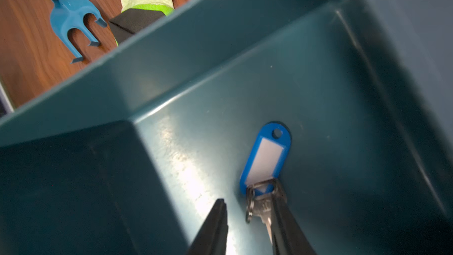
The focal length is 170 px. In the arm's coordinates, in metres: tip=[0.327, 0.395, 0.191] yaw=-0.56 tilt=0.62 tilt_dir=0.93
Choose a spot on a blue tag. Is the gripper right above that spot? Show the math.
Blue tag: pixel (266, 161)
Spot straight below the gripper: (239, 195)
Offset right in the image ≈ 0.018 m
Offset up in the image ≈ 0.023 m
Image right, in the arm's axes = (cos(yaw), sin(yaw)) = (cos(-0.56), sin(-0.56)) = (0.847, -0.531)
Image up, in the arm's axes = (-sin(yaw), cos(yaw)) = (0.531, 0.847)
Move = offset right * image right + offset up * image up = 0.018 * (0.847, -0.531) + 0.023 * (0.531, 0.847) = (0.027, 0.010) m
Target = tip + move = (0.327, 0.395) + (0.027, 0.010) = (0.354, 0.405) m
Length of the move = sqrt(0.027^2 + 0.010^2) = 0.029 m
Lined up (within 0.02 m)? 0.029 >= 0.02, so no
